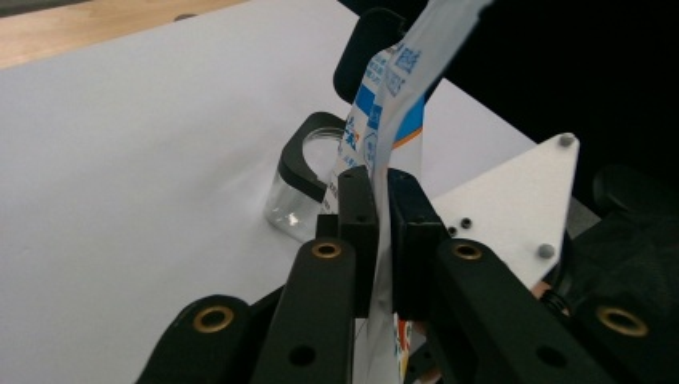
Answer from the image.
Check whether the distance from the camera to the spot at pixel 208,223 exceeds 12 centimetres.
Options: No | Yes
Yes
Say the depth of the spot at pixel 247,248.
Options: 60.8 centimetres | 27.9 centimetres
27.9 centimetres
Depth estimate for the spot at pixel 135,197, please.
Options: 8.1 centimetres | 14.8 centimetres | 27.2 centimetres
27.2 centimetres
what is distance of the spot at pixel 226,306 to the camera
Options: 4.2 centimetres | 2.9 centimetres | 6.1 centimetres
6.1 centimetres
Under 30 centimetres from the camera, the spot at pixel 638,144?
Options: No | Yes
No
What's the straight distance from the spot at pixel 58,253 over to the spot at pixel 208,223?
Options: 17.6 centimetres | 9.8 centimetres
9.8 centimetres
